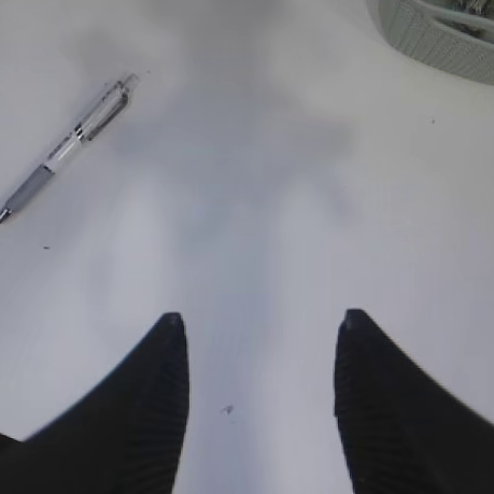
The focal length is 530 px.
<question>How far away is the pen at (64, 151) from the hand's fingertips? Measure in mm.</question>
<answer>The separation between the fingertips and the pen at (64, 151) measures 319 mm.</answer>
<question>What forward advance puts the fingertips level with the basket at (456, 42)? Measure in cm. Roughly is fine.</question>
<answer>Only counting the approach direction, the basket at (456, 42) is forward of the fingertip plane by 25 cm.</answer>
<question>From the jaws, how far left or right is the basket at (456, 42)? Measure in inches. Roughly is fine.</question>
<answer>The horizontal offset in the image from the tool tip to the basket at (456, 42) is 5 in to the right.</answer>
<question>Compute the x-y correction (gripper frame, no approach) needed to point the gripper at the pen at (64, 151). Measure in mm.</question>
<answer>To center the pen at (64, 151) on the tool axis, the gripper moves 140 mm to the left and 47 mm down.</answer>
